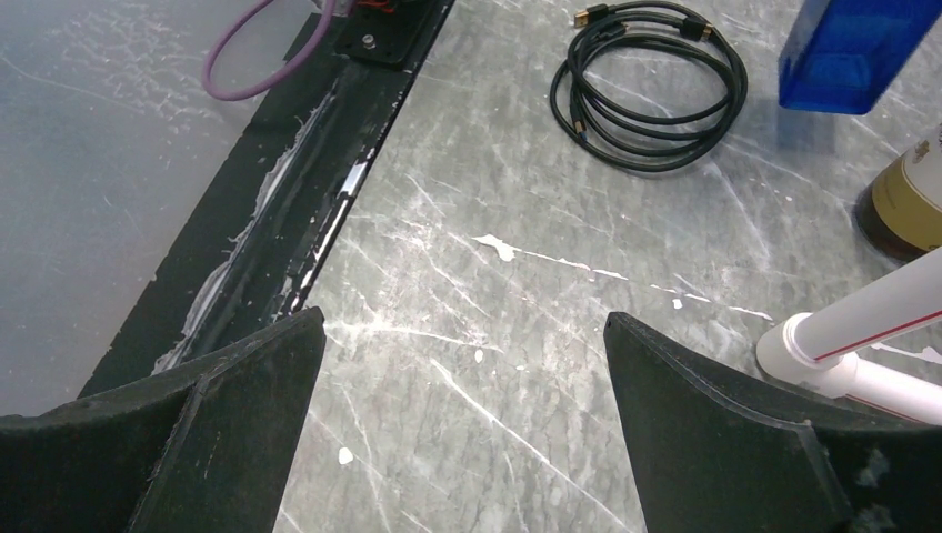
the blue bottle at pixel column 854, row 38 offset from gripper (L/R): 24 centimetres right
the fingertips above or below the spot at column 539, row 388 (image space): above
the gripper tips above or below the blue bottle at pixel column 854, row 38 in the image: below
